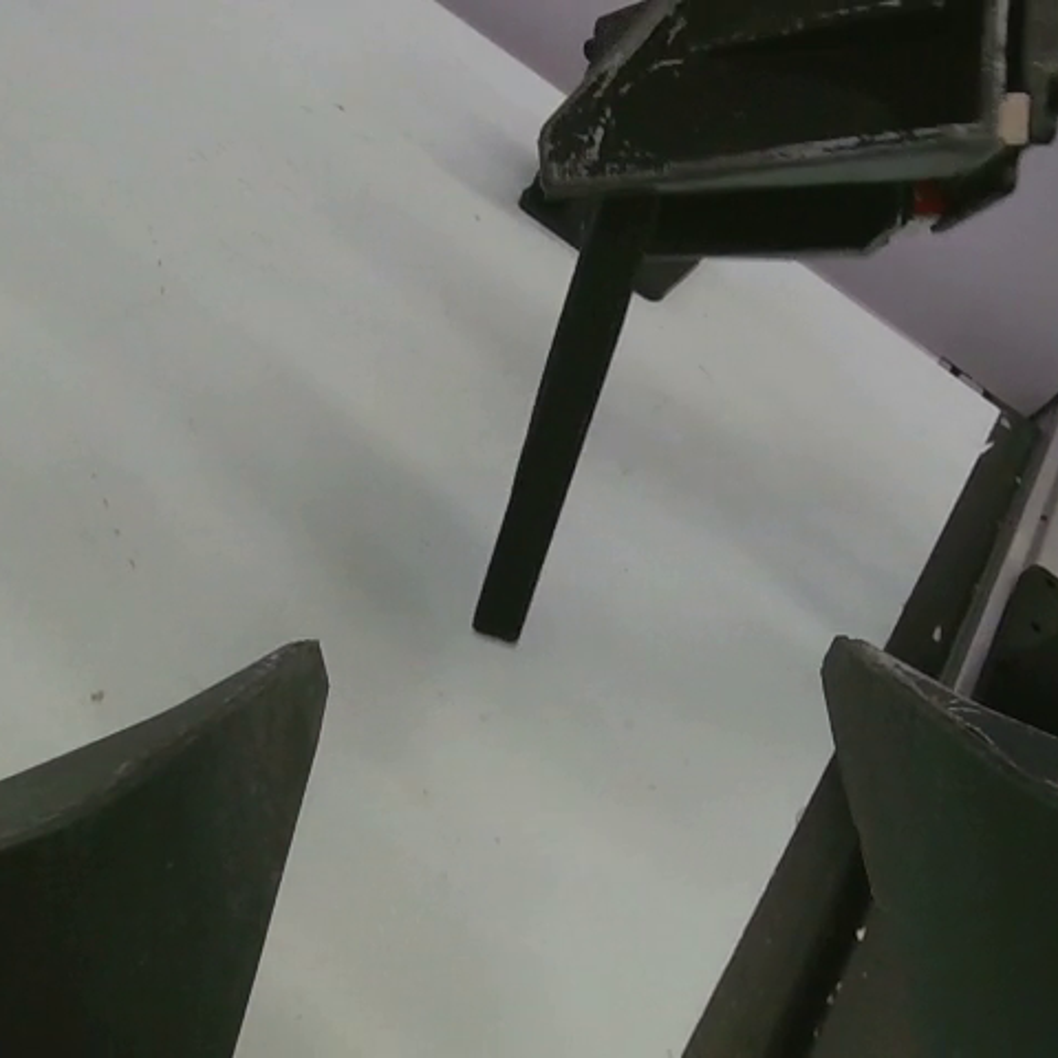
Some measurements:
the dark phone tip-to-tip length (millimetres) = 102
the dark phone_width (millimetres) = 12
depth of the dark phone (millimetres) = 184
